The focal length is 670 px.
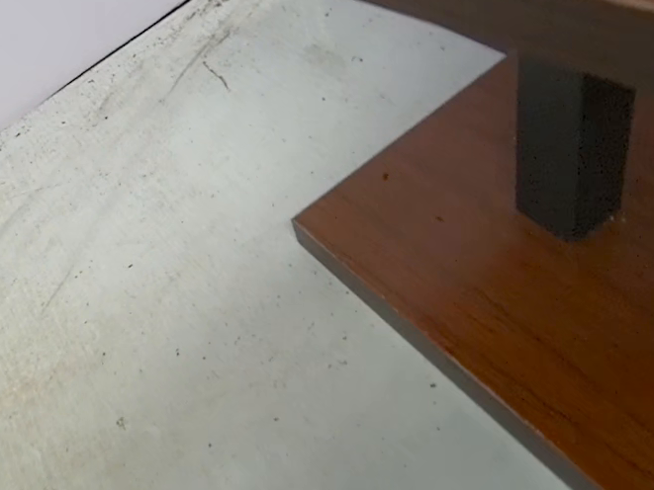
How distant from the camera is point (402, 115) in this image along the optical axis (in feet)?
1.202

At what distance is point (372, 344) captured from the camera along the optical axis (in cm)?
28.7

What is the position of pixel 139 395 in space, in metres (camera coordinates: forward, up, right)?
(0.287, -0.062, -0.083)

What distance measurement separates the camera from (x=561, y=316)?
0.265m

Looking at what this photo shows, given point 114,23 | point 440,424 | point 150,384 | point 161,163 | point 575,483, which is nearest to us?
point 575,483

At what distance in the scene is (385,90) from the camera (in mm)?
380

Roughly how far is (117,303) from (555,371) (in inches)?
7.37

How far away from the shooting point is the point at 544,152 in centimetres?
26.3

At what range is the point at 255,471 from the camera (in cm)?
26.1

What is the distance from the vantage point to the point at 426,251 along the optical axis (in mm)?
292

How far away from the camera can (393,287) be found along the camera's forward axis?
283mm

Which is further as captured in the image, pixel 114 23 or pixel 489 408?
pixel 114 23

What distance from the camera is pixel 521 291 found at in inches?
10.78

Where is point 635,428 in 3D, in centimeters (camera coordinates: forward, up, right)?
(23.9, -5.0, 8.7)

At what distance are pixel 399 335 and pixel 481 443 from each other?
48mm

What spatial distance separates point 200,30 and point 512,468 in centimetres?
32.6

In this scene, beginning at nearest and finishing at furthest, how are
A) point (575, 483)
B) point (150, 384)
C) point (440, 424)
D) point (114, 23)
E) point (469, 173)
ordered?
point (575, 483), point (440, 424), point (150, 384), point (469, 173), point (114, 23)

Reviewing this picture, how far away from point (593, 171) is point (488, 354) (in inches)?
2.68

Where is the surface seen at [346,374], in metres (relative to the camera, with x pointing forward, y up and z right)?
(0.281, -0.047, 0.005)

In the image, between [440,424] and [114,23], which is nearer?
[440,424]

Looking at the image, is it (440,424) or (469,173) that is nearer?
(440,424)

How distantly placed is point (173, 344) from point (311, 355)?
0.205ft

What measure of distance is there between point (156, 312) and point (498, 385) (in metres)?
0.148
